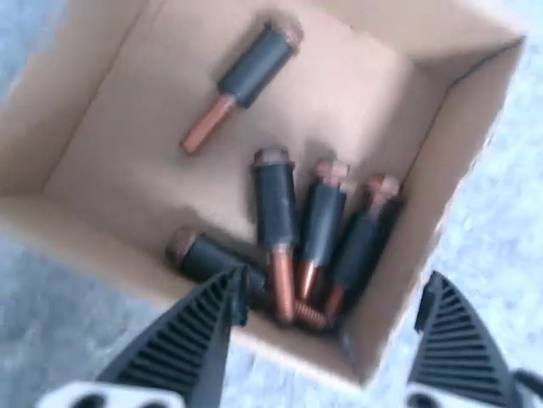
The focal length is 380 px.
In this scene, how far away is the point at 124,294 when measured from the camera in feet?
0.593

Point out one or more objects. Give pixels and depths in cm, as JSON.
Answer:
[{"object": "cardboard box", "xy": [445, 144], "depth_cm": 17.2}]

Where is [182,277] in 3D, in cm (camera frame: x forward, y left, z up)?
(16.3, 4.2, -3.1)

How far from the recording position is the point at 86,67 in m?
0.152

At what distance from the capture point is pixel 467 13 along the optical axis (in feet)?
0.485

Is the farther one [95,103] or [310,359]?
[95,103]

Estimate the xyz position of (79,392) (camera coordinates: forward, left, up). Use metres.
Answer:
(0.071, 0.037, -0.034)

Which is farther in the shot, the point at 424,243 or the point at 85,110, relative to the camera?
the point at 85,110

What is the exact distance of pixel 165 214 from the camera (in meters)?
0.180

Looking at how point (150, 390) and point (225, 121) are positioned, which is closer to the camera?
point (150, 390)

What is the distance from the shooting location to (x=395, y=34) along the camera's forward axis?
17.9 cm

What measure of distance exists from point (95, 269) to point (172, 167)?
0.066m

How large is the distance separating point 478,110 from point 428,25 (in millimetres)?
42

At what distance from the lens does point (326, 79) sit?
18.9 cm

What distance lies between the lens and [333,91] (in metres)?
0.189

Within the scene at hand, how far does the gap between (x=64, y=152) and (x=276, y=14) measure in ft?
0.390

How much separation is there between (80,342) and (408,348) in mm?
158

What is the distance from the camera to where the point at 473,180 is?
0.196 meters
